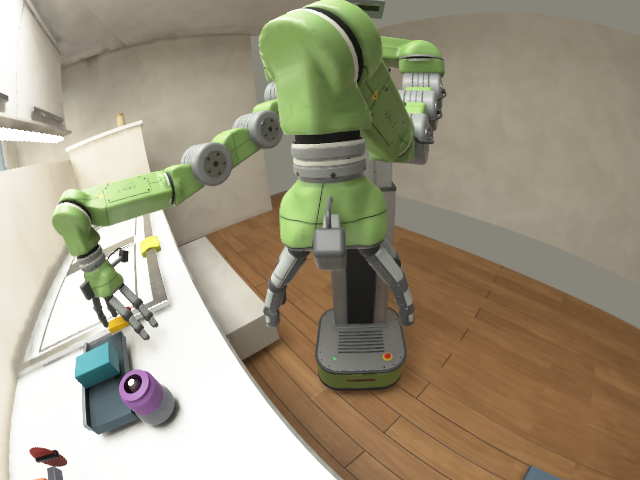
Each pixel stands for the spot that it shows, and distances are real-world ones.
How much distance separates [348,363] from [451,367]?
2.184 ft

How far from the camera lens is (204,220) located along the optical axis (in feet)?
9.916

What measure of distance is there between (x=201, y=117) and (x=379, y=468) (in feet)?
11.595

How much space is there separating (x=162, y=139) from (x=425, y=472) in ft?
11.805

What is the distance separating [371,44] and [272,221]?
3215 millimetres

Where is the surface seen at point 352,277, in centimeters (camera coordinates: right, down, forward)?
(14.8, 17.0, 110.9)

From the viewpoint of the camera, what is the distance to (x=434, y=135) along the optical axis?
287.6cm

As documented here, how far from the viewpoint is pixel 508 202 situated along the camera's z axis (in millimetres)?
2402

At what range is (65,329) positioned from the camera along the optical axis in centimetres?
40.7

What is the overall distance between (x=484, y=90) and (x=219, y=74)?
10.589 feet

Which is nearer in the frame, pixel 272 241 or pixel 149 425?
pixel 149 425

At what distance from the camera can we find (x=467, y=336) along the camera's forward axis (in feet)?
4.412

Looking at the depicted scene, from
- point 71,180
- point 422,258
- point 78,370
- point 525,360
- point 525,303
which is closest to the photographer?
point 78,370

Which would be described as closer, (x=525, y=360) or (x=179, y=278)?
(x=179, y=278)

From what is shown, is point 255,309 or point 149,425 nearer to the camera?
point 149,425

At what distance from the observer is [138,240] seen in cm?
89.6

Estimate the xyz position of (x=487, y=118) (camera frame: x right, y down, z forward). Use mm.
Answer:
(1983, -1438, 2213)

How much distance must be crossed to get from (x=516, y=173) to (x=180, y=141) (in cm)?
400.8

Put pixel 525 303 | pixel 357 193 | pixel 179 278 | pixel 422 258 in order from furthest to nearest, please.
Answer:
pixel 422 258, pixel 525 303, pixel 179 278, pixel 357 193

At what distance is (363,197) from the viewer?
18.7 cm

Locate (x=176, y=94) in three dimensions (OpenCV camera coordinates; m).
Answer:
(-1.689, -1.712, 2.219)

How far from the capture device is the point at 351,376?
103.5 cm

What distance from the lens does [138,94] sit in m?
1.920
